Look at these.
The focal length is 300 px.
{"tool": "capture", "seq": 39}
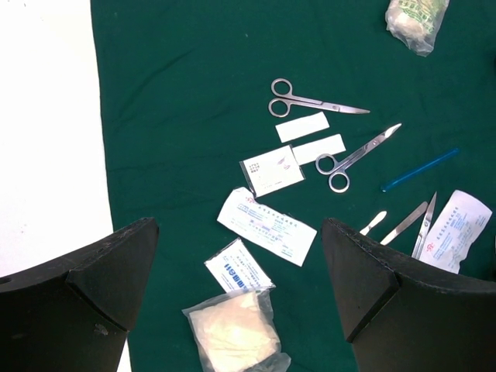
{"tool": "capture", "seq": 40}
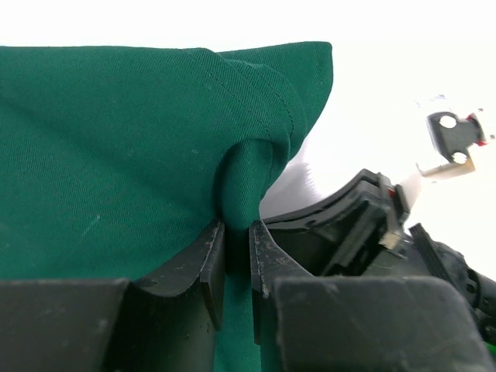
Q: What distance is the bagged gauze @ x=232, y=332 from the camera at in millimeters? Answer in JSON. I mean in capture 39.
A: {"value_mm": 310}
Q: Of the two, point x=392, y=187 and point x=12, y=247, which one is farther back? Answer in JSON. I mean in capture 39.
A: {"value": "point x=392, y=187"}
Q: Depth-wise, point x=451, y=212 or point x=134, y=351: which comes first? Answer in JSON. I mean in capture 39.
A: {"value": "point x=134, y=351"}
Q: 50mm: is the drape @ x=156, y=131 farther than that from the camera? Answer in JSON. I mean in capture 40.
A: {"value": true}
